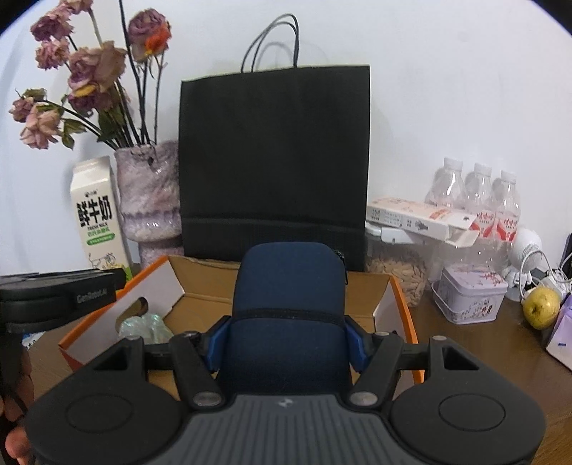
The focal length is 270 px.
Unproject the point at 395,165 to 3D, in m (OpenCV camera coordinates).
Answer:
(0.177, -0.150, 0.388)

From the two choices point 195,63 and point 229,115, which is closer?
point 229,115

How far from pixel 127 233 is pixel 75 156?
1.158ft

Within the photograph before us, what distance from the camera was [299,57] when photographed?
337 mm

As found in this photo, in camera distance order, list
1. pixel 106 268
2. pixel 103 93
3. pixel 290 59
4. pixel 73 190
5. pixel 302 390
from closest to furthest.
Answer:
pixel 302 390 < pixel 103 93 < pixel 73 190 < pixel 290 59 < pixel 106 268

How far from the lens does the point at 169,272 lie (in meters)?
0.38

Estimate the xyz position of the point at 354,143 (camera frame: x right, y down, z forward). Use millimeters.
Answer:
(76, -129, 275)

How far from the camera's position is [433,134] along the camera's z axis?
35.3 centimetres

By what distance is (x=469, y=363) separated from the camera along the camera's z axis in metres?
0.06

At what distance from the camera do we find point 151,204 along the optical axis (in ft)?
1.14

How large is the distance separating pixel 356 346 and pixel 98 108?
385 mm

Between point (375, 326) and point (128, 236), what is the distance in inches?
15.44

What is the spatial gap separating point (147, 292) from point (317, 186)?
0.26 metres

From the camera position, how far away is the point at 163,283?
1.184 ft

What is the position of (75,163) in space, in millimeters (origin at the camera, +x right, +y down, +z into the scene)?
(-521, -233, 470)

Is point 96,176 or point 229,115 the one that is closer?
point 229,115

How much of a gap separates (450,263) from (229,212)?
0.35m

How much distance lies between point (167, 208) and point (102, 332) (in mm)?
203

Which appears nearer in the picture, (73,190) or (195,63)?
(73,190)

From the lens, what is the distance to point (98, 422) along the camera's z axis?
0.126ft

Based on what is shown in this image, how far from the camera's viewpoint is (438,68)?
0.30m

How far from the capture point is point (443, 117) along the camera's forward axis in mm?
336

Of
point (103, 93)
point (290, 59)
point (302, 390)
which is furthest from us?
point (290, 59)
